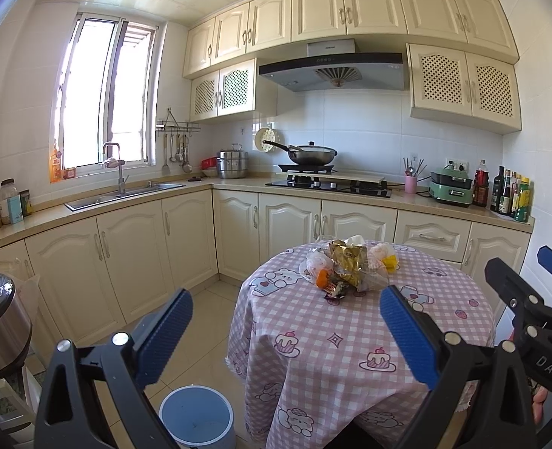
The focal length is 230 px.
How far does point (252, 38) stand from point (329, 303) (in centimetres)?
179.3

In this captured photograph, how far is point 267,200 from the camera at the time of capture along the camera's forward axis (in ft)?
4.63

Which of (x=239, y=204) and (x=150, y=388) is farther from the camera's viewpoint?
(x=239, y=204)

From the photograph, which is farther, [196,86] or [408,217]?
[196,86]

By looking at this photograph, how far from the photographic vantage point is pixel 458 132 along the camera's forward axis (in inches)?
45.20

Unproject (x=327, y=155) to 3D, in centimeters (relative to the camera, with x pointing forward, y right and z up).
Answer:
(143.9, 33.3, 45.1)

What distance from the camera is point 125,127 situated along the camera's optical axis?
156.2 centimetres

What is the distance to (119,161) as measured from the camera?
1.33 m

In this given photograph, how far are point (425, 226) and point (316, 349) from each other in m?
0.96

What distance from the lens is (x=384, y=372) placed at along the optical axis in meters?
0.25

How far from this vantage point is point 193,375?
925mm

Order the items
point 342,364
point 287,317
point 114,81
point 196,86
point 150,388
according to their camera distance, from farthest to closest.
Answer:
point 196,86 > point 114,81 > point 150,388 > point 287,317 > point 342,364

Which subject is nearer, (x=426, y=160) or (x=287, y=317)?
(x=287, y=317)

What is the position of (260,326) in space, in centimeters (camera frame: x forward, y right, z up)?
(37.9, -2.8, -17.8)

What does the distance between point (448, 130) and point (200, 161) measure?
85.24 inches

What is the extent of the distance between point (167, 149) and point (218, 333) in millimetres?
1543

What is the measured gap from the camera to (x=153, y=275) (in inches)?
50.15

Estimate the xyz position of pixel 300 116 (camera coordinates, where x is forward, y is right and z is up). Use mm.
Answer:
(1743, 196, 882)

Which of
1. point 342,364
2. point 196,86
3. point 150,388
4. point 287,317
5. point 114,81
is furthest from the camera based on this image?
point 196,86

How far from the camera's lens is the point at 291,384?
29.6 centimetres

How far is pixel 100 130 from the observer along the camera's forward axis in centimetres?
131.1

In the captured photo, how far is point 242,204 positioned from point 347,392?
135.8 centimetres

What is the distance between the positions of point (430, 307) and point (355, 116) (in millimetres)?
1535
